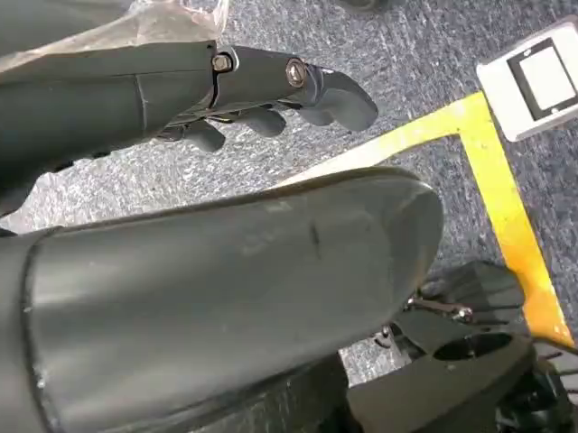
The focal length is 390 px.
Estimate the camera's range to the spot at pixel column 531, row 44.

21.5 in

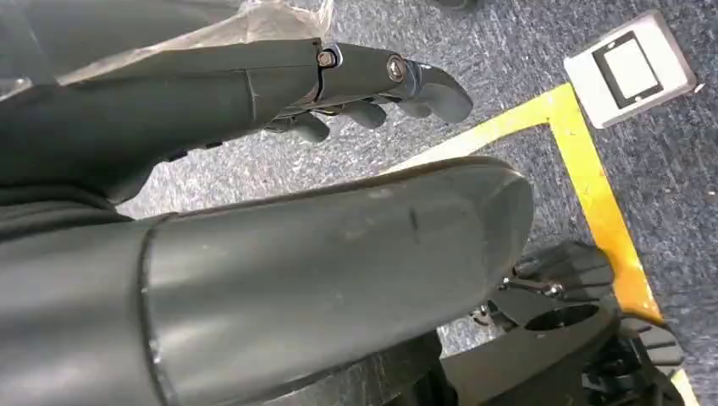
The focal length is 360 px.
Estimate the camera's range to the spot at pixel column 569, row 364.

7.0 in

